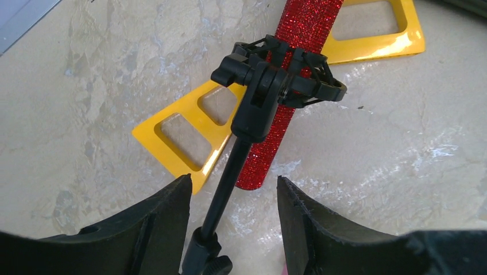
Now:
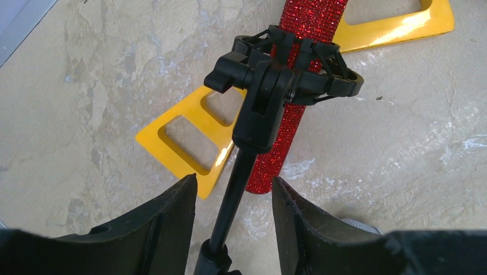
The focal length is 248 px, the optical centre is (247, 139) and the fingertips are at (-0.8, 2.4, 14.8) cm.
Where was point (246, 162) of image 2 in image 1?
[241, 152]
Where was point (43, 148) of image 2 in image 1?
[36, 138]
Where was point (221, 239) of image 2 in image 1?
[212, 229]
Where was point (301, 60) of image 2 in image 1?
[293, 67]
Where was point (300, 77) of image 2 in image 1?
[292, 79]
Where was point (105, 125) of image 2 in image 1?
[101, 119]
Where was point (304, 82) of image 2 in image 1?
[295, 84]
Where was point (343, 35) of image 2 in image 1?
[331, 49]
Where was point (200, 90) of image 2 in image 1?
[197, 90]
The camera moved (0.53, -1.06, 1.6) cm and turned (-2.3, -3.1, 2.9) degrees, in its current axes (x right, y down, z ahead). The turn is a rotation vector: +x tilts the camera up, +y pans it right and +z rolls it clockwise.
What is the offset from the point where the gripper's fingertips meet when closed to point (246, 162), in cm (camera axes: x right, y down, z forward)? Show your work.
In image 1: (241, 152)
Lens distortion: small
With the camera's turn undone = (241, 152) rotated by (2.3, 3.1, -2.9) degrees = (255, 142)
Parallax in y = 142 - 162 = -20 px
Pixels from centre = 142 - 139 = 3 px
Depth = (focal length * move down - pixels from centre * move ahead) / parallax = (248 * (-1.06) - 3 * 1.6) / (-20) = (-262.88 - 4.8) / (-20) = -267.68 / (-20) = 13.4 cm
Right of the camera = (x - centre x) * depth / focal length = (246 - 247) * 13.4 / 248 = -0.1 cm
Down from the camera = (y - centre y) * depth / focal length = (162 - 139) * 13.4 / 248 = 1.2 cm
Offset = (right, down, depth) - fingertips = (-0.1, 1.2, 13.4) - (-0.8, 2.4, 14.8) = (0.7, -1.2, -1.4) cm
If I closed now, would that point be between the fingertips? no
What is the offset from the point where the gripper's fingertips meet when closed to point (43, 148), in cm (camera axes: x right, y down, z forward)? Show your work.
In image 1: (36, 138)
Lens distortion: small
With the camera's turn undone = (36, 138) rotated by (2.3, 3.1, -2.9) degrees = (58, 138)
Parallax in x = 58 - 43 = 15 px
Pixels from centre = 58 - 247 = -189 px
Depth = (focal length * move right - pixels from centre * move ahead) / parallax = (248 * 0.53 - (-189) * 1.6) / 15 = (131.44 - (-302.4)) / 15 = 433.84 / 15 = 28.9 cm
Right of the camera ~ -24.1 cm
Down from the camera ~ 1.0 cm
Offset = (right, down, depth) - fingertips = (-24.1, 1.0, 28.9) - (-0.8, 2.4, 14.8) = (-23.3, -1.4, 14.1) cm
If I closed now, would that point be between the fingertips? no
